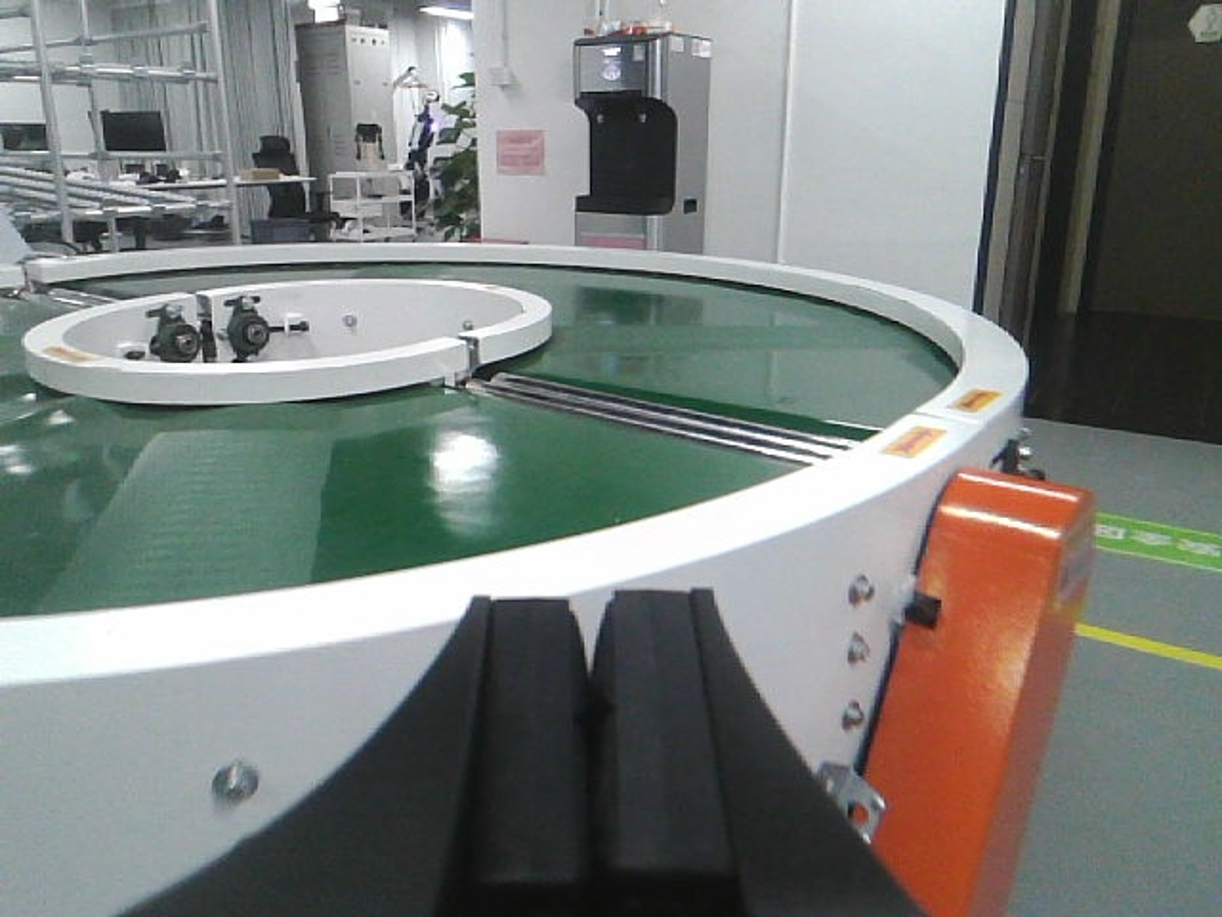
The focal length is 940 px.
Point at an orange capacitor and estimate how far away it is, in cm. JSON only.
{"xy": [974, 688], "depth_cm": 60.5}
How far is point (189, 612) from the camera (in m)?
0.44
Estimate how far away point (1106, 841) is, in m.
1.44
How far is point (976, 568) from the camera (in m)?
0.62
